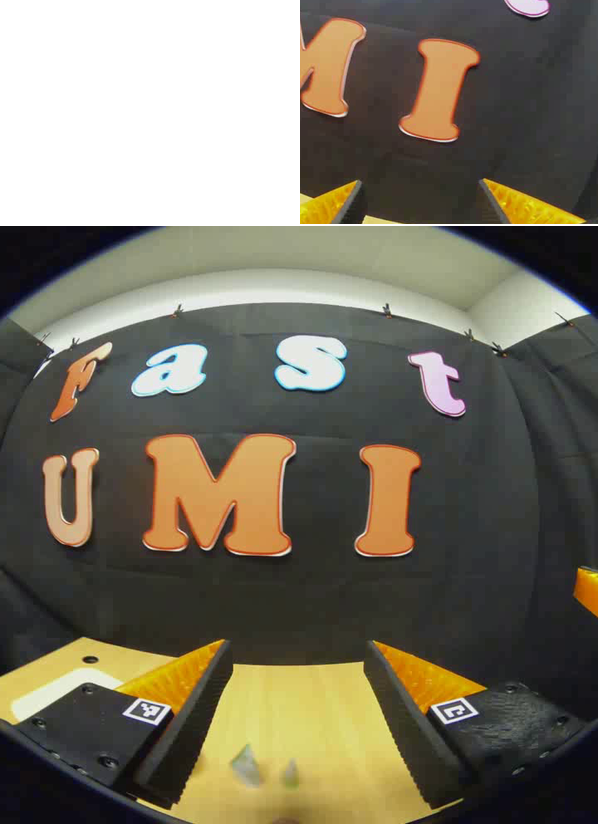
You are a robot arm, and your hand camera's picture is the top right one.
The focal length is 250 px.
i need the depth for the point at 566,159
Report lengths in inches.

I'd estimate 27.1 in.

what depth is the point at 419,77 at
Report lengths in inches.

The point at 419,77 sits about 24.9 in away.

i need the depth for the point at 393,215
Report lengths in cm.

Close to 69.4 cm.

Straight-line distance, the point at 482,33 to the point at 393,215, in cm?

Just about 67.2 cm.

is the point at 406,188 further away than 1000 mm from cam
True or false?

False

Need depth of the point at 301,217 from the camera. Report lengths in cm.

9.3 cm, roughly.

